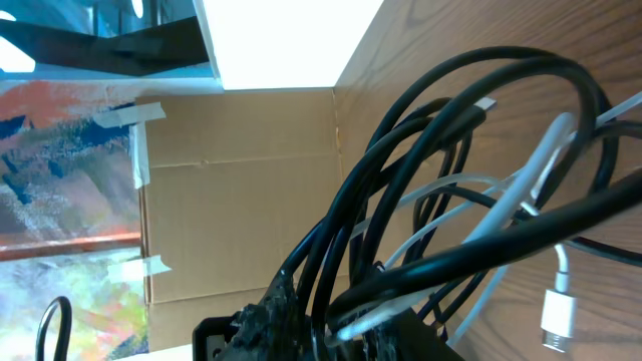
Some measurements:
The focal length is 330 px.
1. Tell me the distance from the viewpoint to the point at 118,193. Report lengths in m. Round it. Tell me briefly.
The depth is 0.92 m.
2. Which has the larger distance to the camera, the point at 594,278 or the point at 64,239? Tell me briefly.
The point at 64,239 sits farther back.
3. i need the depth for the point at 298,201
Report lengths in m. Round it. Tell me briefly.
It's about 1.00 m away.
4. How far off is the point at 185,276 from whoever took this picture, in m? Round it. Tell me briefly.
I'd say 0.92 m.
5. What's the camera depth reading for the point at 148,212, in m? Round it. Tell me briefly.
Maybe 0.92 m.
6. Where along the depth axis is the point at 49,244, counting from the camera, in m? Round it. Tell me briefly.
I'd estimate 0.87 m.
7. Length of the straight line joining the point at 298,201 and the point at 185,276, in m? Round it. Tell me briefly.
About 0.39 m.
